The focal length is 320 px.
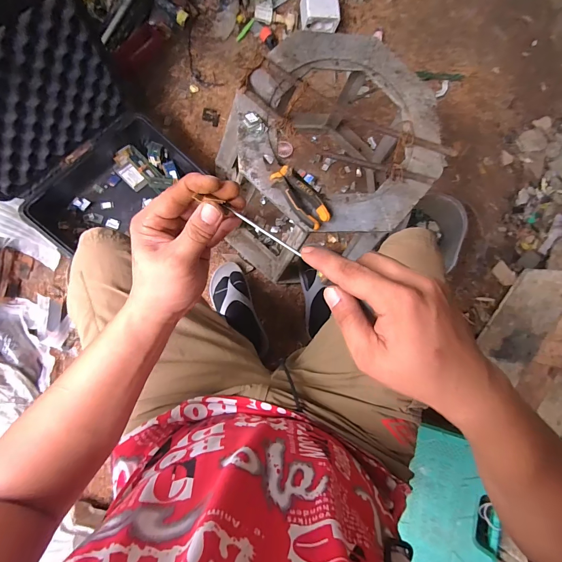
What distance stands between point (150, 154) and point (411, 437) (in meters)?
0.855

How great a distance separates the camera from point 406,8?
1.089 metres

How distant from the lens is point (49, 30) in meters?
0.584

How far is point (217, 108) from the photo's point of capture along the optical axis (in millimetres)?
951

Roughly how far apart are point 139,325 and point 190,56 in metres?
1.005

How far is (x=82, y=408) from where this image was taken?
27.1 centimetres

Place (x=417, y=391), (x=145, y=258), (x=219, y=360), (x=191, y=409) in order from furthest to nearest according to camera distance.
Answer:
(x=219, y=360) > (x=191, y=409) > (x=145, y=258) > (x=417, y=391)

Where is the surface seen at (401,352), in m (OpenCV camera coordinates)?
(0.077, 0.045, 0.205)

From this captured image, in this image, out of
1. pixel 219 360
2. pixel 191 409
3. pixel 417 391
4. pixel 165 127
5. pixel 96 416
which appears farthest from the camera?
pixel 165 127

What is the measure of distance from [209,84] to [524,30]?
3.855 feet

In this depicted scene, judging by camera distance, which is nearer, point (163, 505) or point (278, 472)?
point (163, 505)

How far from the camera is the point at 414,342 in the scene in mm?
201

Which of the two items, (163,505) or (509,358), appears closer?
(163,505)

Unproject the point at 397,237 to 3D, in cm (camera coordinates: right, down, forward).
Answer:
(17.6, -6.6, 48.5)

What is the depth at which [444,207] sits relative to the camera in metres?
0.902

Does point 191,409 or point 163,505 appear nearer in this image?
point 163,505

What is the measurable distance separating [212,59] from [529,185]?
112.5 centimetres

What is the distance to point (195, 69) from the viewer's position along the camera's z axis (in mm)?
953

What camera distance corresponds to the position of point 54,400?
0.271m

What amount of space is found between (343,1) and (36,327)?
4.461ft

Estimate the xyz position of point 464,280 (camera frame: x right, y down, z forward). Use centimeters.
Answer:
(57.6, -0.1, 100.3)

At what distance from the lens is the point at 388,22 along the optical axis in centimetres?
104.3

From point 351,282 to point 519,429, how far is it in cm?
14.8
